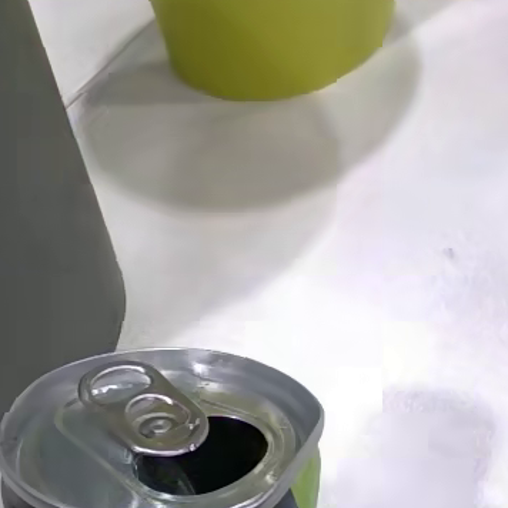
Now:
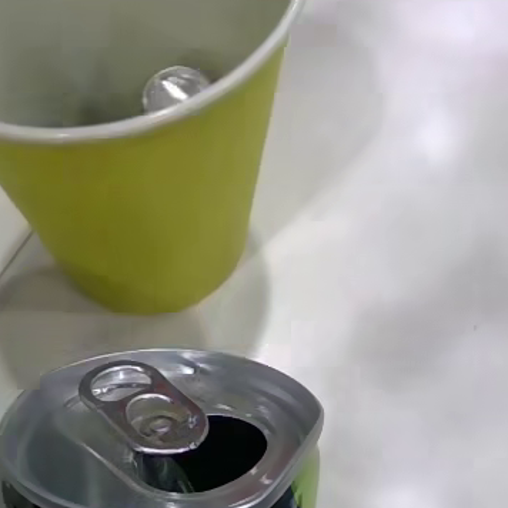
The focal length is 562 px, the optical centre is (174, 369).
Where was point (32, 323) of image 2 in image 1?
[127, 112]
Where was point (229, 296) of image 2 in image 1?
[367, 75]
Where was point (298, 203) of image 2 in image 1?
out of view
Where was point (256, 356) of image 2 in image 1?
[400, 132]
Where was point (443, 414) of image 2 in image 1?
out of view
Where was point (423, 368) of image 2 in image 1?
out of view
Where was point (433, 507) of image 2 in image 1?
out of view
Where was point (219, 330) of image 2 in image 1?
[352, 108]
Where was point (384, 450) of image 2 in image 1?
out of view
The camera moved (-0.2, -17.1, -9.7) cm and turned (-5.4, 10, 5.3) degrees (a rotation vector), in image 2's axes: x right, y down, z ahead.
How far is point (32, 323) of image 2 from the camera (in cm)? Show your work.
Same point in image 1: (127, 112)
Lens distortion: small
Corrected for the turn = (127, 112) rotated by (5.4, -10, -5.3) degrees = (-8, 45)
Shift in y = 45 - 323 = -278 px
Pixels from centre = 45 - 369 = -324 px
Depth = (focal length * move down - pixels from centre * move ahead) / shift = (562 * (-17.1) - (-324) * (-9.7)) / (-278) = (-9610.2 - 3142.8) / (-278) = -12753 / (-278) = 45.9 cm
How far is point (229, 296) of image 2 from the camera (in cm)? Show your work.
Same point in image 1: (367, 75)
Lens distortion: small
Corrected for the turn = (367, 75) rotated by (5.4, -10, -5.3) degrees = (240, 5)
Shift in y = 5 - 296 = -291 px
Pixels from centre = 5 - 369 = -364 px
Depth = (focal length * move down - pixels from centre * move ahead) / shift = (562 * (-17.1) - (-364) * (-9.7)) / (-291) = (-9610.2 - 3530.8) / (-291) = -13141 / (-291) = 45.2 cm
